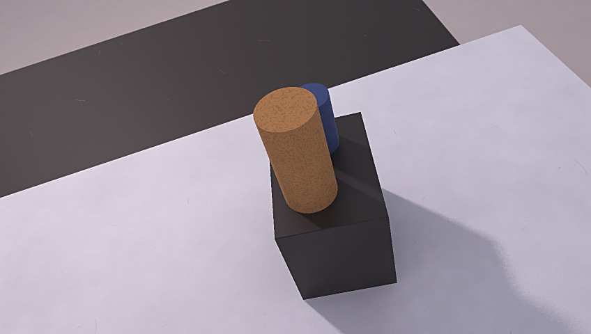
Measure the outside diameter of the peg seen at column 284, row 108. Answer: approx. 33 millimetres
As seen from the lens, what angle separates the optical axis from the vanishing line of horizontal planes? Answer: approx. 48 deg
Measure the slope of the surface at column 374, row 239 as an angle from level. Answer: approx. 90 deg
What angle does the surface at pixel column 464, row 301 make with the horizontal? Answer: approx. 0 deg
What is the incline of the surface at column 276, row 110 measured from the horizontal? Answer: approx. 0 deg
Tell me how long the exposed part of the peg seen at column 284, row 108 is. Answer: approx. 68 millimetres
